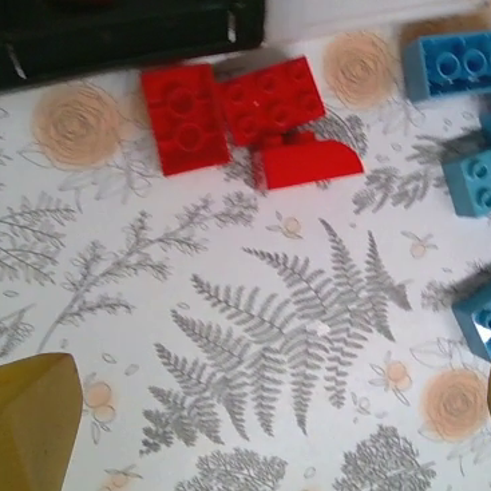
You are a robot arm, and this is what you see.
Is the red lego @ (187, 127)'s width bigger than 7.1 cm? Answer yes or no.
No
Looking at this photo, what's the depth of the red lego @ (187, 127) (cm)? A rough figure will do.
The camera is 24 cm from the red lego @ (187, 127).
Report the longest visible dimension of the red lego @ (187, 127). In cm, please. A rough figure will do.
Best guess, 5 cm.
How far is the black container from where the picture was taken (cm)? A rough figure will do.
That's 22 cm.
